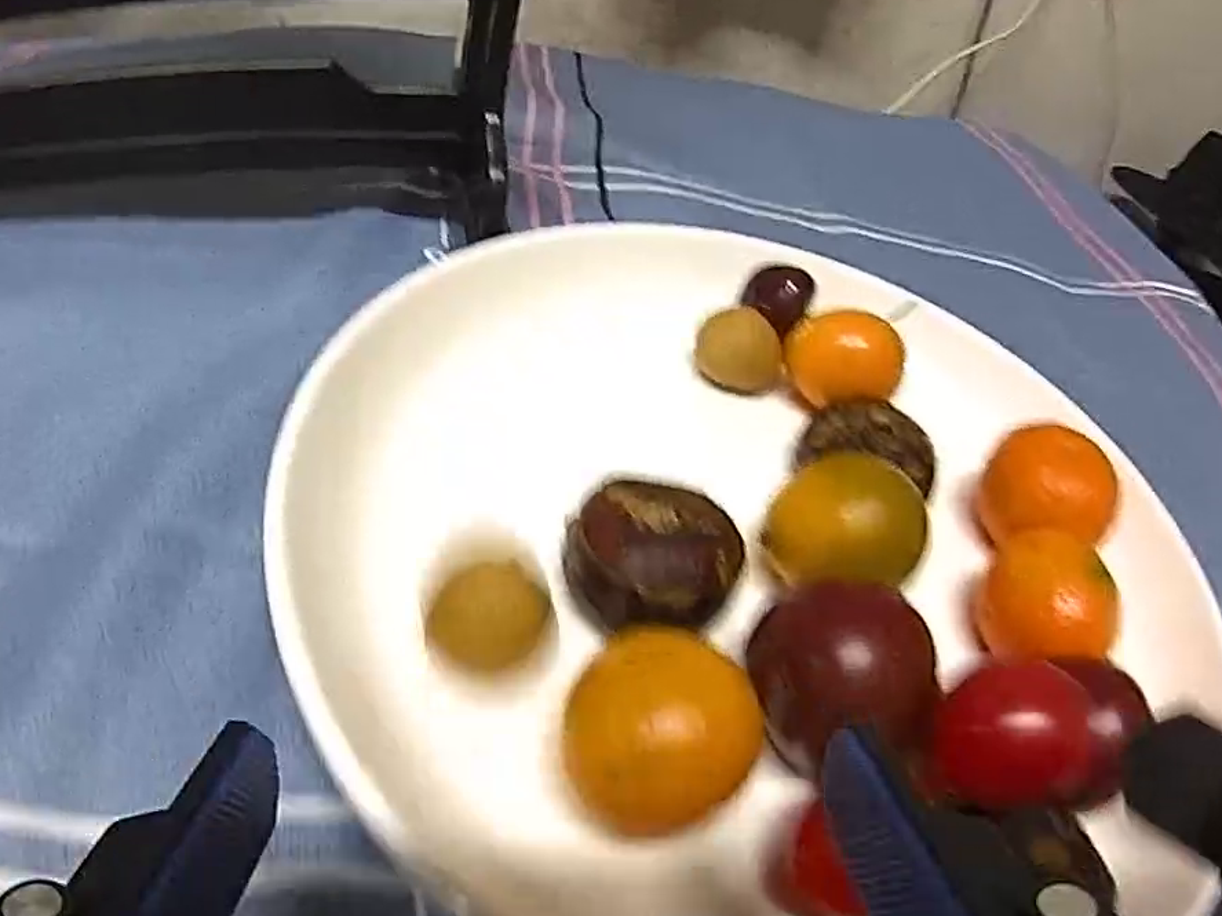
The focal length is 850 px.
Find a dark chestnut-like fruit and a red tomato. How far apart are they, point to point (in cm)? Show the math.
Dark chestnut-like fruit: pixel (655, 551), depth ≈ 17.6 cm
Red tomato: pixel (1014, 744), depth ≈ 12.9 cm
Gap across the image ≈ 6.8 cm
Depth gap = 17.6 − 12.9 = 4.7 cm
Distance = √(gap across the image² + depth gap²) = √(6.8² + 4.7²) = 8.3 cm
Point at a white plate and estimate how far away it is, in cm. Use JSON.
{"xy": [525, 371], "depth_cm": 23.7}
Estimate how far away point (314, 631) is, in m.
0.146
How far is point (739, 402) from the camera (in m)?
0.254
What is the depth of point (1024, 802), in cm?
13.1
